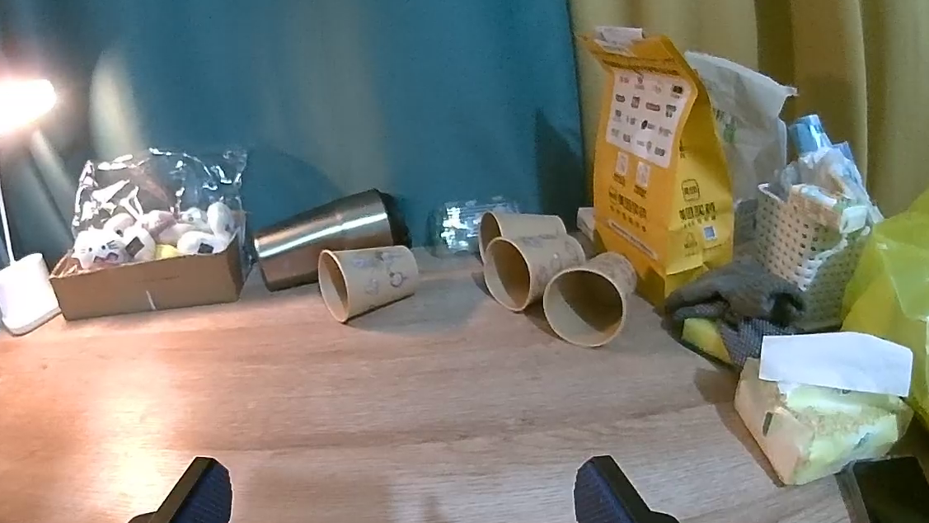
how long the cup near x=361, y=279 in real life
Options: 10.3cm | 21.7cm
10.3cm
Would the cup near x=361, y=279 go between two walls 3cm apart?
Options: Yes | No
No
distance from the woven basket near x=801, y=245 to the cup near x=361, y=279?
Options: 41.1cm | 64.3cm | 16.8cm | 26.3cm
41.1cm
